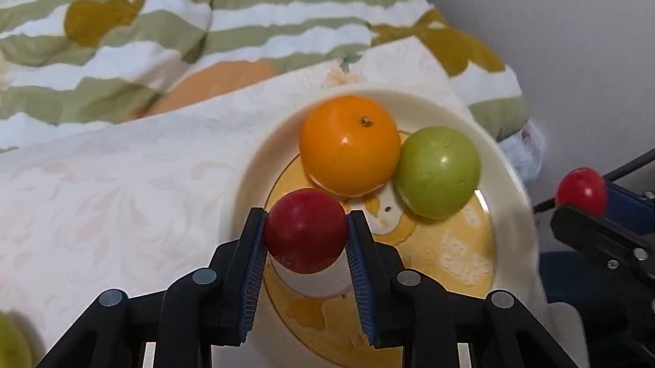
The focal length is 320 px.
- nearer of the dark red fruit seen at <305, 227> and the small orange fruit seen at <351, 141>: dark red fruit
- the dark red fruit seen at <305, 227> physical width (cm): 3
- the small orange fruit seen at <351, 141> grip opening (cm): 6
